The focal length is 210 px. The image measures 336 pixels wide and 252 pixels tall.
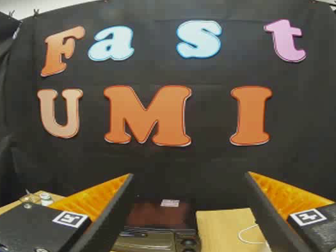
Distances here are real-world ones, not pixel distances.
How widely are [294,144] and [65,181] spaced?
106.4 cm

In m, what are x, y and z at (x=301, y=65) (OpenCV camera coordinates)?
(0.568, -0.286, 0.727)

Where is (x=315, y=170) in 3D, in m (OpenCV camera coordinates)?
(0.628, 0.245, 0.734)

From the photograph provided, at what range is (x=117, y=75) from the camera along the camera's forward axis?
2.794 feet

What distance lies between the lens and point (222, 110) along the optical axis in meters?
0.786

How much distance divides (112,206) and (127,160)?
0.773 meters

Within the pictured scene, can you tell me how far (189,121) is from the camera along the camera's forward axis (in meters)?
0.807

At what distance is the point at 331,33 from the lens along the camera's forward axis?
27.17 inches

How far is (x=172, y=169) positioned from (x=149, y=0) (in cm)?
88.1

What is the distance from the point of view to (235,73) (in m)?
0.773

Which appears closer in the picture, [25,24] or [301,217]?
[301,217]

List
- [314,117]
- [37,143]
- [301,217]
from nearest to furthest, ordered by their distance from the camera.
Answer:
[301,217], [314,117], [37,143]

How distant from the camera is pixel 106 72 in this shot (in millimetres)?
860

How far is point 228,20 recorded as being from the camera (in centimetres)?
76.8

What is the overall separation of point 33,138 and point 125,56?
27.06 inches

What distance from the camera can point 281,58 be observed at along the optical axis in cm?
74.0
